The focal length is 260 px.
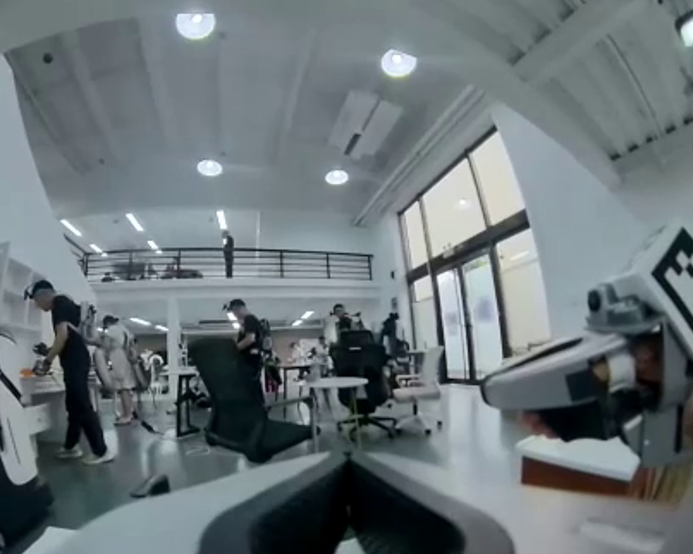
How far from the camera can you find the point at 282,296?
227.86 inches

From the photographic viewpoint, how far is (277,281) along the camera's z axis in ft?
19.091

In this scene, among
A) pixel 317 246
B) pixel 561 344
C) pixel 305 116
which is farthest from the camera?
pixel 317 246

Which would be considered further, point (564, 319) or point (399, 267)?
point (399, 267)

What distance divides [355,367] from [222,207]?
5.993 meters

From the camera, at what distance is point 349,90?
4.403 meters

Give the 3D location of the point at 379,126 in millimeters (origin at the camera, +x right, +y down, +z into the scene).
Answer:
(644, -3000, 4946)

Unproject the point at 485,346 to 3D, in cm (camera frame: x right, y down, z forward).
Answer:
(249.6, 116.8, 419.1)

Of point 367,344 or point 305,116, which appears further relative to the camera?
point 305,116

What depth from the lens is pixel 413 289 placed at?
6.223 metres

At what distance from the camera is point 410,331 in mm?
6016

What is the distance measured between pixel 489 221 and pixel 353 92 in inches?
126.95

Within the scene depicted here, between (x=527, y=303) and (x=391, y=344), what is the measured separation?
3278 mm

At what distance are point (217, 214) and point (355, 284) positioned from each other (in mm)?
4167

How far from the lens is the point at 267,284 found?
18.711ft

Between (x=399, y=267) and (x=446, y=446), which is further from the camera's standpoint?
(x=399, y=267)

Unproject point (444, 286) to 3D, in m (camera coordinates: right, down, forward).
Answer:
(2.046, 0.160, 5.275)

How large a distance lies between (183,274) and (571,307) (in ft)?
23.728

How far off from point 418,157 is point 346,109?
1.655 m

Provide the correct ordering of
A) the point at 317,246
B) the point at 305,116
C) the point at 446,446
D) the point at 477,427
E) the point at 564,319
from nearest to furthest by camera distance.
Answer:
the point at 446,446, the point at 477,427, the point at 564,319, the point at 305,116, the point at 317,246

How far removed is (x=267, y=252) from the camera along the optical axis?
6.326 meters

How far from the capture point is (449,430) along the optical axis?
221.1cm

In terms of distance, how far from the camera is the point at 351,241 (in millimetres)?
7209
